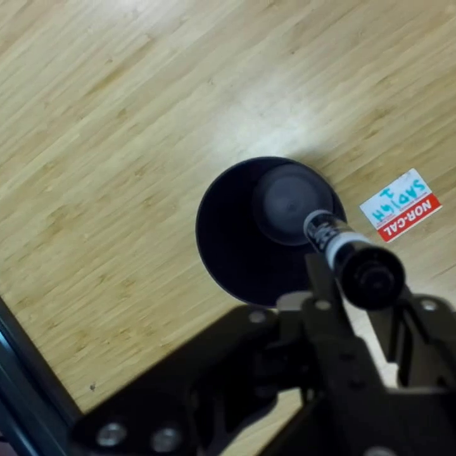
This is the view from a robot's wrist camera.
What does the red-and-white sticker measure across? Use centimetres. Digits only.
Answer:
5.1
